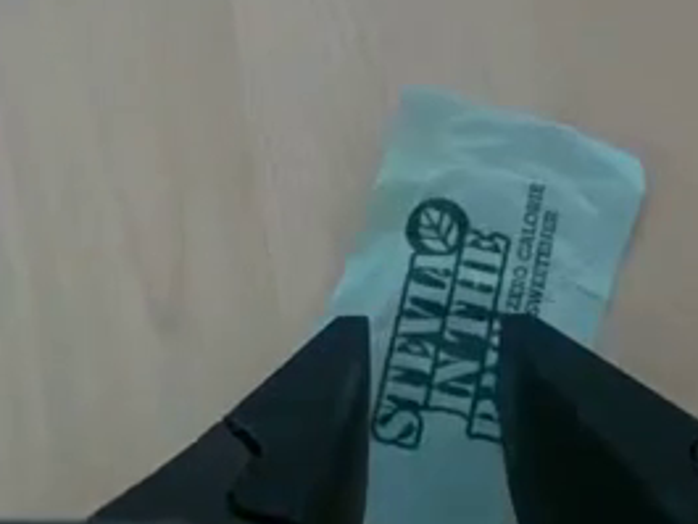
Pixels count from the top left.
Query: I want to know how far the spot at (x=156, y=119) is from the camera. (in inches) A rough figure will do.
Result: 5 inches
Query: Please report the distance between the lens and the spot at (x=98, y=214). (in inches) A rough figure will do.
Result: 5 inches
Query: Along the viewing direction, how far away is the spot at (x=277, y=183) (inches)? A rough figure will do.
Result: 5 inches
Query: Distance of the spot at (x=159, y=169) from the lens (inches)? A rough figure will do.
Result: 5 inches
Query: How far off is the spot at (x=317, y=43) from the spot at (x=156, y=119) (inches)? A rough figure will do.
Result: 1 inch
